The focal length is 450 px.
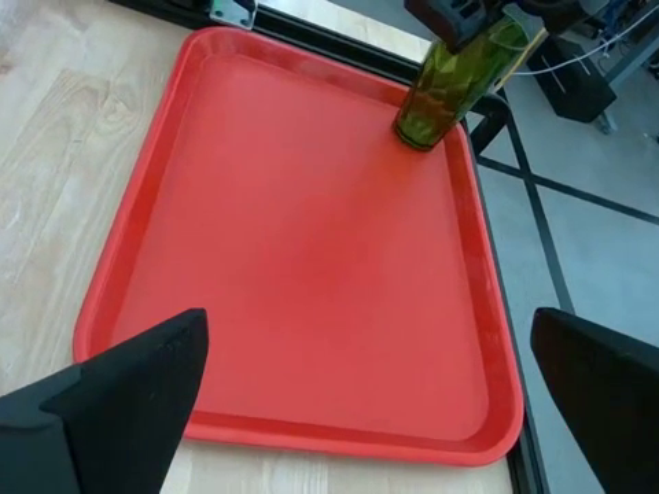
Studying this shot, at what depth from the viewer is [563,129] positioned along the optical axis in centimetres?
252.2

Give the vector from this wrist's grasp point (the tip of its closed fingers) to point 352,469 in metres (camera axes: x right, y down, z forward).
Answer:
(0.006, 0.139, 0.202)

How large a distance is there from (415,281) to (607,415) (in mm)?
345

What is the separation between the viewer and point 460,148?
1.774 feet

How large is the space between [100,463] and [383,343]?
325 mm

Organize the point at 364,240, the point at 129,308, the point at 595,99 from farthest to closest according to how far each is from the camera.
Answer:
the point at 595,99 → the point at 364,240 → the point at 129,308

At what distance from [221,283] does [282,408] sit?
107 millimetres

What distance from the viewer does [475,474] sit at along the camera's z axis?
0.341m

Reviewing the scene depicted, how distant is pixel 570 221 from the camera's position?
80.29 inches

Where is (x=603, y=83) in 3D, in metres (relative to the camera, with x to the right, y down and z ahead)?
(1.557, -0.933, 2.511)

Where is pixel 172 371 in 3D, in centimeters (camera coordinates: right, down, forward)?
(-3.1, 2.4, 8.6)

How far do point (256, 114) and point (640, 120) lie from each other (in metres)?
3.384

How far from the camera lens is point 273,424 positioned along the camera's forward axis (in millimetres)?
300

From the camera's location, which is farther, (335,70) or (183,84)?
(335,70)

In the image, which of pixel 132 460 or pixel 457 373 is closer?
pixel 132 460

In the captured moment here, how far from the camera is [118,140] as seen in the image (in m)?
0.395

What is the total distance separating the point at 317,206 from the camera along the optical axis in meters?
0.434

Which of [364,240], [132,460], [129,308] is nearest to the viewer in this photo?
[132,460]

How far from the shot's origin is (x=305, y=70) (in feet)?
1.760

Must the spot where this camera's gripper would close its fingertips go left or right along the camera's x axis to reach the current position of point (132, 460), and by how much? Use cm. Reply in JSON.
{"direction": "left", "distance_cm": 4.3}

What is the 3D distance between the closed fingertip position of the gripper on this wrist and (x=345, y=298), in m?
0.279

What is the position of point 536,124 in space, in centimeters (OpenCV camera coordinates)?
(114.2, -67.9, 245.0)

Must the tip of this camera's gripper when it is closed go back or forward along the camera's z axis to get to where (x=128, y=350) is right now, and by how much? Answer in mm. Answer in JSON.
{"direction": "back", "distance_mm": 31}

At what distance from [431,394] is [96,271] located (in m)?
0.274

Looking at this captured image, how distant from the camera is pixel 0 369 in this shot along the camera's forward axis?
271 millimetres

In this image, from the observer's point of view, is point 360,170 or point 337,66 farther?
point 337,66

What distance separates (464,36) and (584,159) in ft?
8.012
